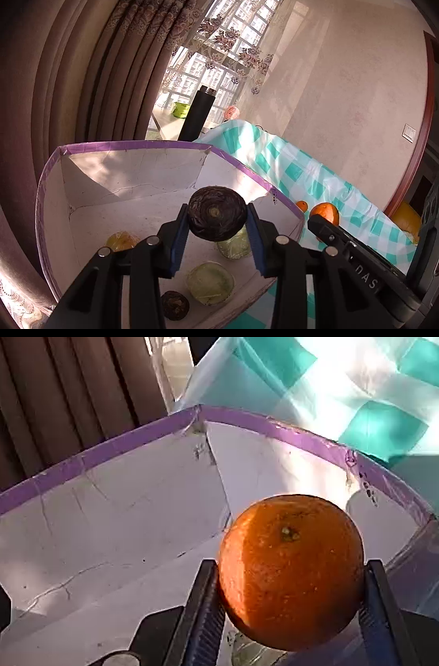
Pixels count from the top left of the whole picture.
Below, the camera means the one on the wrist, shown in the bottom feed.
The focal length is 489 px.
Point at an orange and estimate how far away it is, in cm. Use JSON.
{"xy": [290, 570], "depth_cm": 10.4}
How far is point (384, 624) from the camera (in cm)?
9.2
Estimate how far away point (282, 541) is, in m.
0.11
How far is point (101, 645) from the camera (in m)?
0.33
